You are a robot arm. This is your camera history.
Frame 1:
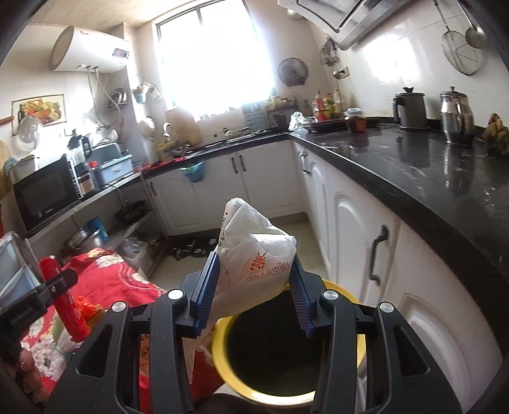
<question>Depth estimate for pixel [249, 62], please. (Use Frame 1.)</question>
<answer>Roughly 1.61 m.</answer>
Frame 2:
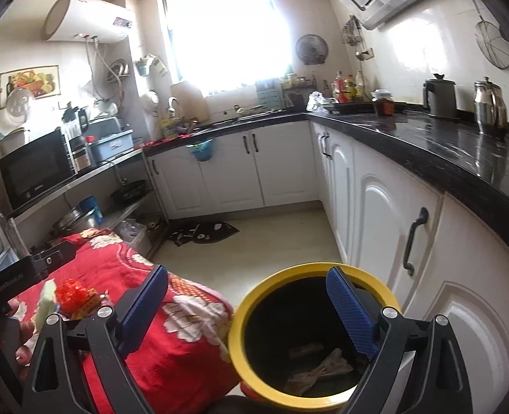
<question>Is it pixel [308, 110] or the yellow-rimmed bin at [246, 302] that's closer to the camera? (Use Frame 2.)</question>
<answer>The yellow-rimmed bin at [246, 302] is the nearer one.</answer>
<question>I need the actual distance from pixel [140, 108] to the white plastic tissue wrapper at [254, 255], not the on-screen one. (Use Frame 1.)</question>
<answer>Somewhere around 2.19 m.</answer>
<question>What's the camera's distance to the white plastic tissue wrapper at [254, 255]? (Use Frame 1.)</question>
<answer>Maybe 0.12 m.</answer>
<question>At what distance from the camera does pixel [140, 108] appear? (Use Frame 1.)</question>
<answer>Estimated at 1.60 m.</answer>
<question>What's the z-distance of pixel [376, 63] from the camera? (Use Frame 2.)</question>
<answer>Somewhere near 1.01 m.</answer>
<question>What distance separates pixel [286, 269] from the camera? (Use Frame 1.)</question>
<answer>I'd estimate 0.11 m.</answer>
